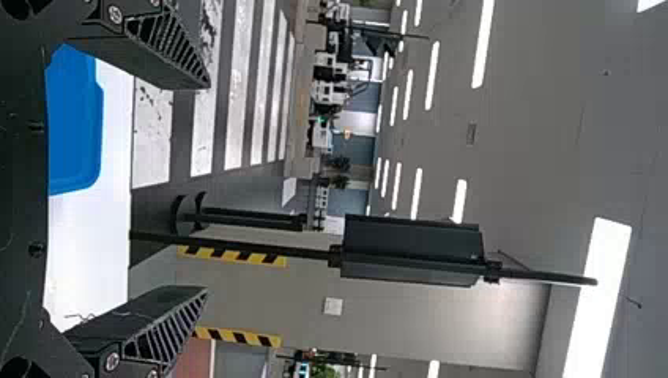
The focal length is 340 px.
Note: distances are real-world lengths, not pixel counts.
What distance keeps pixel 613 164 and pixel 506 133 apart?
57.60 inches

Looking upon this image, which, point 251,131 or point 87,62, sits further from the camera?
point 251,131

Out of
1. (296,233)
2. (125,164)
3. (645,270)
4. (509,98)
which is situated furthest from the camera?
(509,98)

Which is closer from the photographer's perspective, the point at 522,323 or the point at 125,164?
the point at 125,164

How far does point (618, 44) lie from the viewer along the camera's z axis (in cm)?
203.0

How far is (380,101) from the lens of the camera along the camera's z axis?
11.607m

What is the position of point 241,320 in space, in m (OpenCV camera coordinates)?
(-0.680, 0.977, 2.496)

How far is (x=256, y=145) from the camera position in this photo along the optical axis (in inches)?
170.30

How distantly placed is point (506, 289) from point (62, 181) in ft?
8.689

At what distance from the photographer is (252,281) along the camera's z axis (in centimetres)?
246.0

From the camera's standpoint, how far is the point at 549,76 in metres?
2.722

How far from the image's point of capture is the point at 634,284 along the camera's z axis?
1737 mm

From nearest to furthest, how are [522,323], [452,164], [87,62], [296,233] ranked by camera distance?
[87,62]
[522,323]
[296,233]
[452,164]

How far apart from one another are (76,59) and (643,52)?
2526mm

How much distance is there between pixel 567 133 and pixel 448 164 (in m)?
2.630

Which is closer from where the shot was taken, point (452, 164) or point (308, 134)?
point (452, 164)

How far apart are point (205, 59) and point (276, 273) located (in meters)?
1.671

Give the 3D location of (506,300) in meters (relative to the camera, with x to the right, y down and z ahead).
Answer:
(1.228, 0.803, 2.419)

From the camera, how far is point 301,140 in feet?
23.557

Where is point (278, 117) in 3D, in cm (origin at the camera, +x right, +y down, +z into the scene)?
(-92.0, -115.1, 557.1)

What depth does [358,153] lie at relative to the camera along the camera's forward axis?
39.295 feet

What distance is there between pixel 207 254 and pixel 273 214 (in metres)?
0.546

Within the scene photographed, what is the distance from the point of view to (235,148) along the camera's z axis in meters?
3.525
